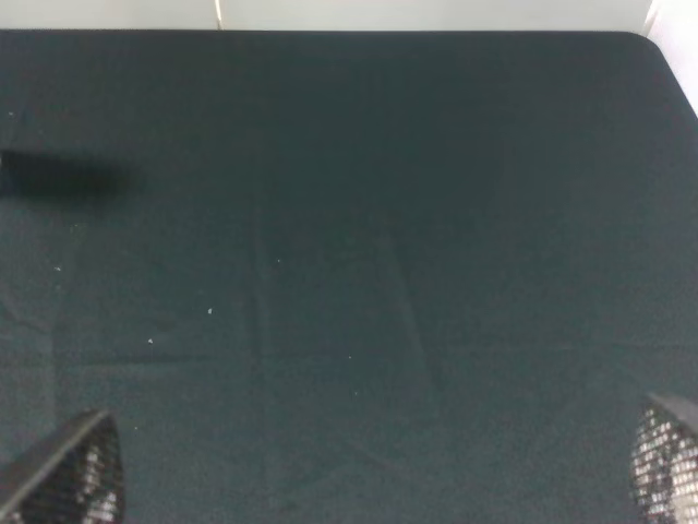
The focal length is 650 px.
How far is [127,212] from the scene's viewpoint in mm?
482

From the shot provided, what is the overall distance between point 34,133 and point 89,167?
6.7cm

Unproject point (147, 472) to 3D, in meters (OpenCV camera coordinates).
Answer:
(-0.107, 0.111, 0.356)

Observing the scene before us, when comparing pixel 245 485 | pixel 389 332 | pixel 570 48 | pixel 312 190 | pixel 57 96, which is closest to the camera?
pixel 245 485

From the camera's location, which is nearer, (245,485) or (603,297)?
(245,485)

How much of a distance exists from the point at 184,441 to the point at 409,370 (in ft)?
0.45

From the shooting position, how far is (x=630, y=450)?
367 mm

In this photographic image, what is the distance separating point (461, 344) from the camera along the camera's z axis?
0.41 meters

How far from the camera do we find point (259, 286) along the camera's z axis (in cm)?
44.0

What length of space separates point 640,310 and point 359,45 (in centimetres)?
36.3

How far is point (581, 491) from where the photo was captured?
35.2 centimetres

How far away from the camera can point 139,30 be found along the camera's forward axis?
0.64 meters

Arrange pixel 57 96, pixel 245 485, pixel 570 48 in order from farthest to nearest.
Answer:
pixel 570 48 → pixel 57 96 → pixel 245 485

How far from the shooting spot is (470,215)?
486 millimetres

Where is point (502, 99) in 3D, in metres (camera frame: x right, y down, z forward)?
(0.137, -0.145, 0.580)

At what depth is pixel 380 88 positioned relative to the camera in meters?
0.59

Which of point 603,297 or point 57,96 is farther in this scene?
point 57,96

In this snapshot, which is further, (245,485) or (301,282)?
(301,282)

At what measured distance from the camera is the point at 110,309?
0.43 m

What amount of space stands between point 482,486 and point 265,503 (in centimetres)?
11.5

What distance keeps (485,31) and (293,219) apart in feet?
1.04

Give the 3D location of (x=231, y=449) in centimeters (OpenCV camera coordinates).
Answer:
(-6.3, 10.1, 36.5)

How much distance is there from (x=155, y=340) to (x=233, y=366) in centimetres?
5.4
